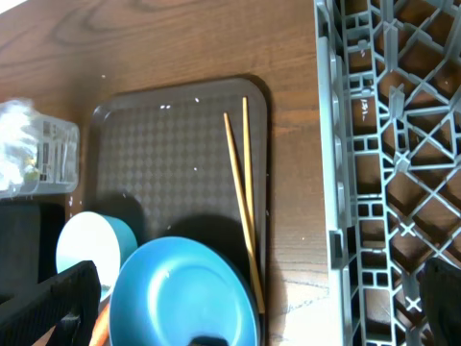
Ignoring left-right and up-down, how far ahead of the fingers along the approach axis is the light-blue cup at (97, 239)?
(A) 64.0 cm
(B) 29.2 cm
B
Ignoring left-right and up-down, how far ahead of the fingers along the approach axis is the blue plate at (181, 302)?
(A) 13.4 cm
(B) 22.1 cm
B
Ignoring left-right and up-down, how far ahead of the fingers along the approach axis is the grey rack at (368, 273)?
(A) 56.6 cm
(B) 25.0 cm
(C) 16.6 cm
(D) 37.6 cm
C
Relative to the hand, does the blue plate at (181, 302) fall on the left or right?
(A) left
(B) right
A
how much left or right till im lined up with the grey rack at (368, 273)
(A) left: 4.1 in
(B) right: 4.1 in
B
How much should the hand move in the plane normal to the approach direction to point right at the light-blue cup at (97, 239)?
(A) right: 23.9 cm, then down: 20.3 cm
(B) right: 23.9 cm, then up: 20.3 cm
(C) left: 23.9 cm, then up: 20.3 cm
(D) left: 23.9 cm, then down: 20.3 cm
D
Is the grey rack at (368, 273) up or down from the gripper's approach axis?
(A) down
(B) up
A
